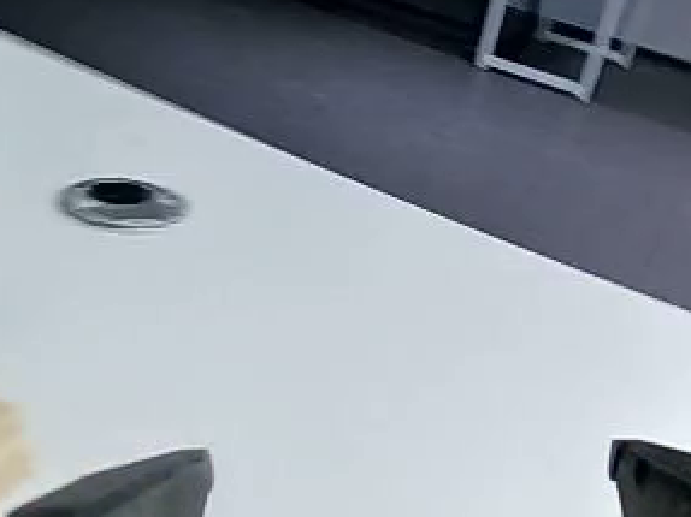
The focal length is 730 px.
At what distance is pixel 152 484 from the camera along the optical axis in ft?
0.275

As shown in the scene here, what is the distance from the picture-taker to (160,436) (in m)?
0.241

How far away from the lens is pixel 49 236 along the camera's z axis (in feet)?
1.081

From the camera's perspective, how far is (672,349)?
1.053 ft

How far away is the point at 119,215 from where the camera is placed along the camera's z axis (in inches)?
13.86

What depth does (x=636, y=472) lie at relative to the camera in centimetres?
8.7

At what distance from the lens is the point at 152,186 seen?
0.381m

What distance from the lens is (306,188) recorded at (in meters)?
0.402

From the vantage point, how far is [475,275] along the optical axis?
349mm
